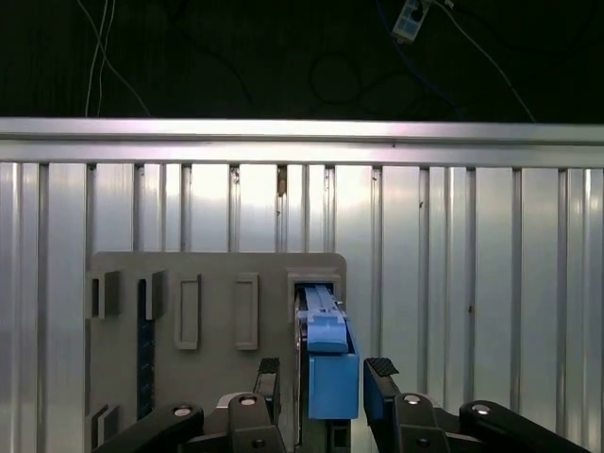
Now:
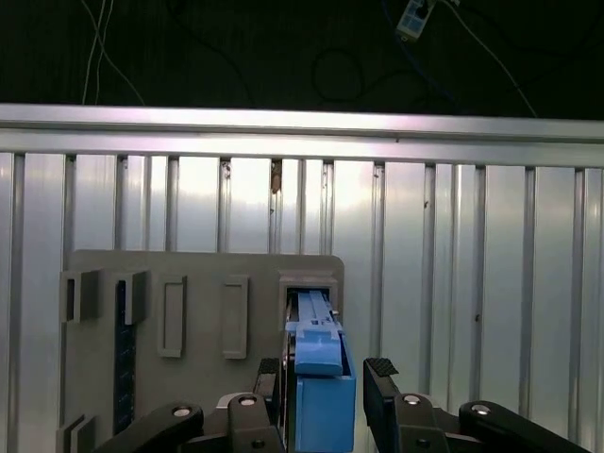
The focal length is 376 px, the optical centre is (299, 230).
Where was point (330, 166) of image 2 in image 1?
[332, 170]
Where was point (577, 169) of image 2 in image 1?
[560, 169]
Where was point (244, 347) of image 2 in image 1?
[256, 339]
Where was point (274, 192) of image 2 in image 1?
[280, 195]
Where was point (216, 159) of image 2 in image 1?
[226, 165]
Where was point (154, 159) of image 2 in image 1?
[168, 166]
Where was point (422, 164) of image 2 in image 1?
[417, 167]
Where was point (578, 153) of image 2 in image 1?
[561, 154]
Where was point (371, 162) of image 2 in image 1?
[369, 166]
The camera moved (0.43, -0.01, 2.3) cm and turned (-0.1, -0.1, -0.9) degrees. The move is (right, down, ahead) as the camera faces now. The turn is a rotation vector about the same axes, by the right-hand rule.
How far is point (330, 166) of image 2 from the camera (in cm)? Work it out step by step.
Match in image 1: (332, 170)
Lens distortion: small
Corrected for the turn = (332, 170) rotated by (0.1, 0.1, 0.9) degrees = (334, 170)
Disparity in x = 334 − 330 = 4 px, too small to triangulate
Estimated depth ≈ 29.3 cm
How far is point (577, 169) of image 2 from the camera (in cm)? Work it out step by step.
Match in image 1: (560, 169)
Lens distortion: small
Corrected for the turn = (560, 169) rotated by (0.1, 0.1, 0.9) degrees = (562, 172)
Disparity in x = 562 − 577 = -15 px
Pixels from centre = 562 − 299 = 263 px
Depth = (focal length × move right − pixels from centre × move ahead) ÷ disparity = (376 × 0.43 − 263 × 2.3) ÷ (-15) = (161.68 − 604.9) ÷ (-15) = -443.22 ÷ (-15) = 29.5 cm
